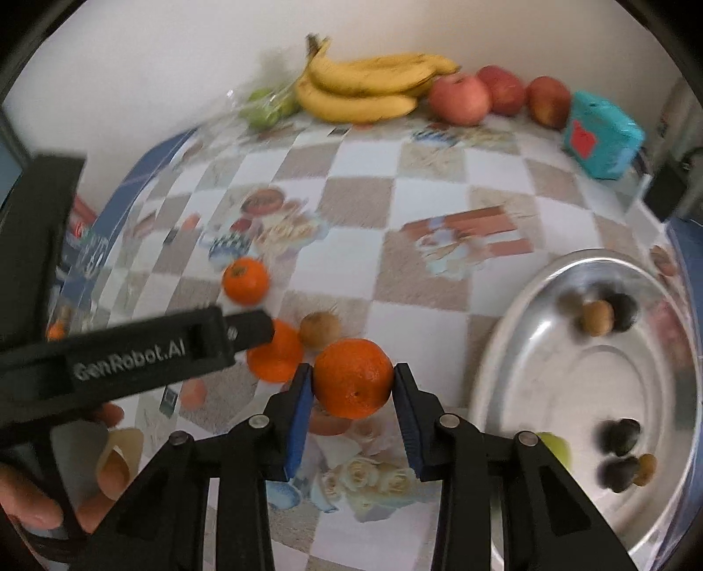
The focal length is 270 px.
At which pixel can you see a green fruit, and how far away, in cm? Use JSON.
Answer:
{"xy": [556, 444], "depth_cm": 9.6}

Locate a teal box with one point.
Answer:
(602, 132)

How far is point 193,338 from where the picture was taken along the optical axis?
0.073m

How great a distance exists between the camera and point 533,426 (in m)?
0.126

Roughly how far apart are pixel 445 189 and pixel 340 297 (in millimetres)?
132

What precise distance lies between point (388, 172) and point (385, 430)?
0.216 metres

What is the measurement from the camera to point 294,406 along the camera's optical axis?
0.087 metres

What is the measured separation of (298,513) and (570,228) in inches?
11.91

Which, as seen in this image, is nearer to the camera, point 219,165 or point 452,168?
point 452,168

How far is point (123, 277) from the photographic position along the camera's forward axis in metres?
0.272

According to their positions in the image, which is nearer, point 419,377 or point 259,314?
point 259,314

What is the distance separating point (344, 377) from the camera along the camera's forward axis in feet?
0.351

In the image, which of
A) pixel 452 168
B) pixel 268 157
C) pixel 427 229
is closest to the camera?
pixel 427 229

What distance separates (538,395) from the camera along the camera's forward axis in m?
0.132

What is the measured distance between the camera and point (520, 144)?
22.1 cm

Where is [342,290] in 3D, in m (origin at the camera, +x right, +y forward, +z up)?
(-0.005, 0.192, 0.008)

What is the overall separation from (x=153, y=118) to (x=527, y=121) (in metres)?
0.796

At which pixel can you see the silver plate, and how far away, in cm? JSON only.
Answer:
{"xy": [497, 352], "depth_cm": 12.2}

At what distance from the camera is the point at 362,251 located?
0.201 meters

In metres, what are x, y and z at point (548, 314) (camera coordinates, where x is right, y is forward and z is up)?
(0.131, 0.143, -0.008)
